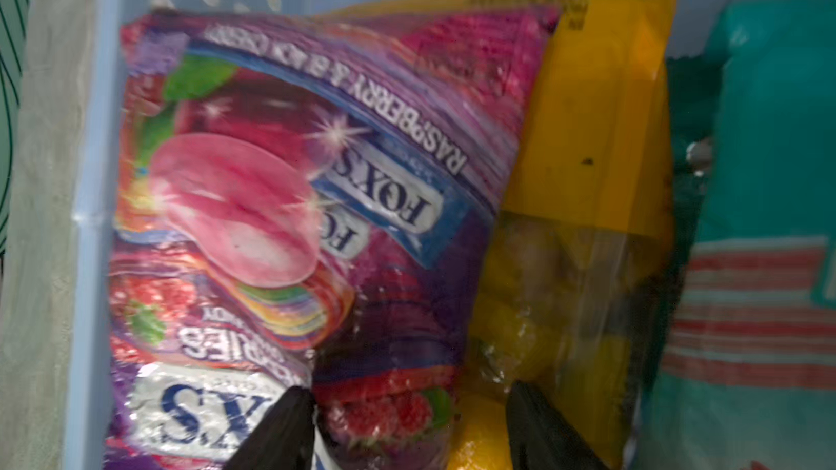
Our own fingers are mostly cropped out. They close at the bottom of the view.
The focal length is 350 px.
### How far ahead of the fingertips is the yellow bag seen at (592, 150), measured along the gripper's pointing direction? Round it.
3 centimetres

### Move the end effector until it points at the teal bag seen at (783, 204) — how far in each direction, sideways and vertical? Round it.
Right: 7 centimetres, then up: 6 centimetres

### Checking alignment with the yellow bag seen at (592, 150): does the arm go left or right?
Right

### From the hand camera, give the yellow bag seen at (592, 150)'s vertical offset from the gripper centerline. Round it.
Up: 7 centimetres

